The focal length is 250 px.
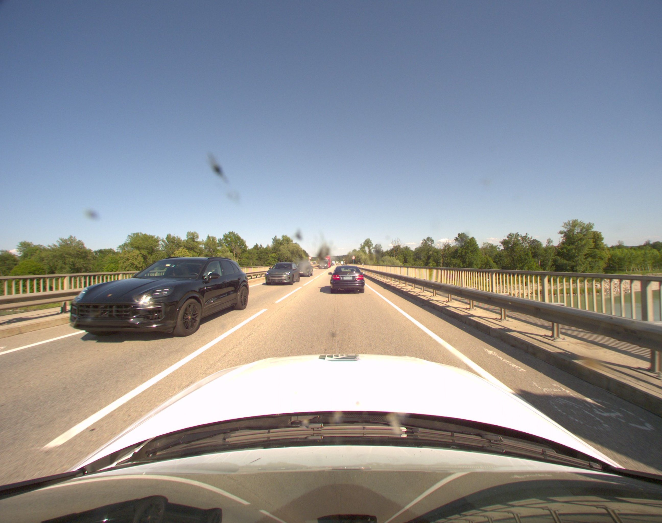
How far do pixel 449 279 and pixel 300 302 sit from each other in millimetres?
6468

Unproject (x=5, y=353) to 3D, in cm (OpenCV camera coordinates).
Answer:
(-564, 157, 423)

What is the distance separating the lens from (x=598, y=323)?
10.7ft

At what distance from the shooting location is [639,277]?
13.0ft

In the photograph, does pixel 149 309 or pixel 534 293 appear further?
pixel 534 293

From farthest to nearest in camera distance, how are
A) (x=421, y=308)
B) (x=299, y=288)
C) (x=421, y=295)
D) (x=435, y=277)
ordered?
1. (x=299, y=288)
2. (x=435, y=277)
3. (x=421, y=295)
4. (x=421, y=308)

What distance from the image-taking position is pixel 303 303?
958cm

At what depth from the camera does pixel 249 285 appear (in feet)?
28.5

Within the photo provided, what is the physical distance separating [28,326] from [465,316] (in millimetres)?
10111

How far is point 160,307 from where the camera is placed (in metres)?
4.77

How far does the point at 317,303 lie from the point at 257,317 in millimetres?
2848

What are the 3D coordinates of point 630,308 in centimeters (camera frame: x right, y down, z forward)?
(483, 78, 406)

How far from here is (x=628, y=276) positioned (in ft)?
13.4

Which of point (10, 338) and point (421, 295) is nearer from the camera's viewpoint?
point (10, 338)

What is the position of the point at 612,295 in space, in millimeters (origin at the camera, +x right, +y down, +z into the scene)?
(4962, 634, 4442)

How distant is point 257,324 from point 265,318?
0.68 m

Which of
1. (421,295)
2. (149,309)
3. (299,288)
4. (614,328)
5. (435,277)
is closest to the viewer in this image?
(614,328)

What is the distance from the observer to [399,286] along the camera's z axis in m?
14.5

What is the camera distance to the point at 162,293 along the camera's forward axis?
4.92 meters

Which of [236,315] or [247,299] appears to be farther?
[247,299]

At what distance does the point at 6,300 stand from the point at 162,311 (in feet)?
12.0

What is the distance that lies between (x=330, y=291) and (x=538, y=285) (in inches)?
367

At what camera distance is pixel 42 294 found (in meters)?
7.17
